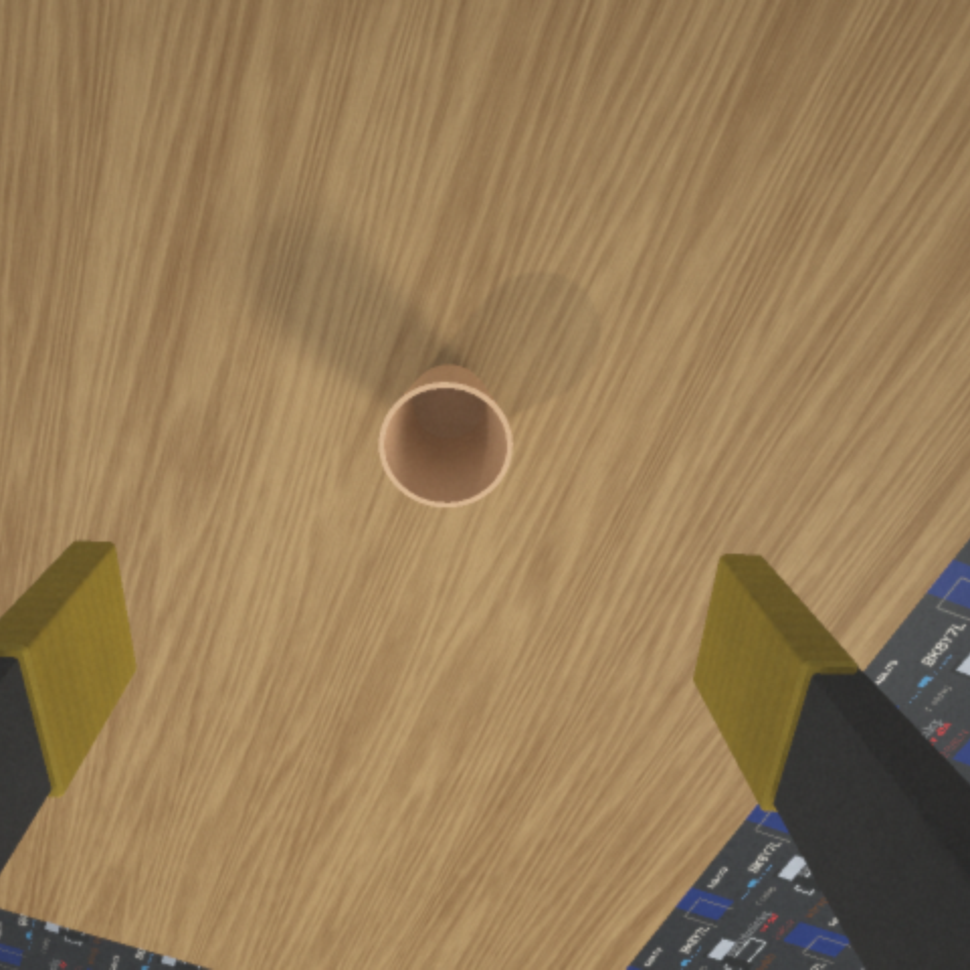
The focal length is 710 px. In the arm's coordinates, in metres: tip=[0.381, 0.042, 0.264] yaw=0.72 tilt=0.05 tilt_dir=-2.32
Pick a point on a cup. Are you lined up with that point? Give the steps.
Cup: pixel (445, 439)
Going straight down, the gripper lands at: (452, 285)
Offset right in the picture ≈ -0.001 m
Offset up in the picture ≈ -0.098 m
Picture right, in the arm's axes = (cos(yaw), sin(yaw)) = (cos(0.72), sin(0.72)) = (0.752, 0.659)
Picture up, in the arm's axes = (-sin(yaw), cos(yaw)) = (-0.659, 0.752)
Move = offset right × picture right + offset up × picture up = -0.001 × (0.752, 0.659) + (-0.098) × (-0.659, 0.752) = (0.064, -0.074) m
Goal = tip + move = (0.381, 0.042) + (0.064, -0.074) = (0.445, -0.032) m
Distance to move = √(0.064² + (-0.074)²) = 0.098 m
Lined up (within 0.02 m)? 0.098 ≥ 0.02, so no
